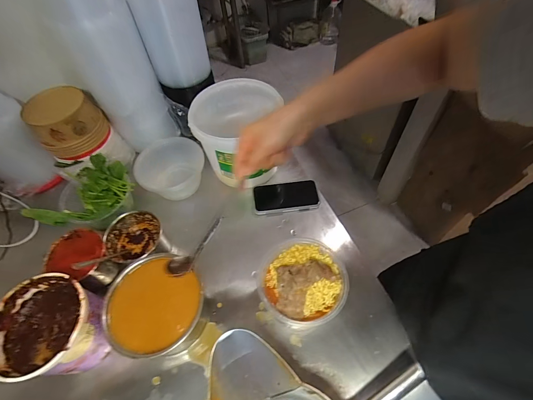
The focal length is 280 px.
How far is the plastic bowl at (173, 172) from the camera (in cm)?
73.0
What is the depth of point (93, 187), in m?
0.62
